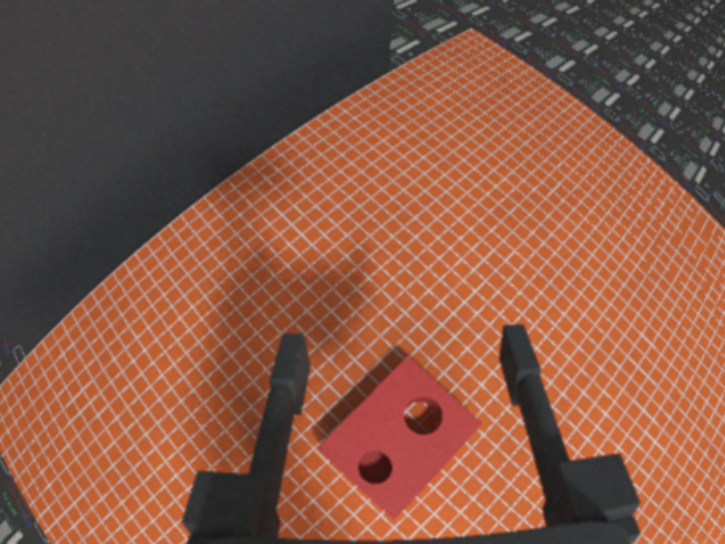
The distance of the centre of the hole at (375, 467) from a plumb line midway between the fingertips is 1.8 in.
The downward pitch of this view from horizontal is 66 deg.
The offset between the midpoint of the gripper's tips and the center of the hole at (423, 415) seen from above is 1.3 in.
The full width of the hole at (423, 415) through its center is 1.3 in.
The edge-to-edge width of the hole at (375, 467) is 1.1 in.
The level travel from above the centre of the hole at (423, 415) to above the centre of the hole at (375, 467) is 2.3 in.
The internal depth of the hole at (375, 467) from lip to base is 1.3 in.
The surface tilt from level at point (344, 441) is 0 deg.
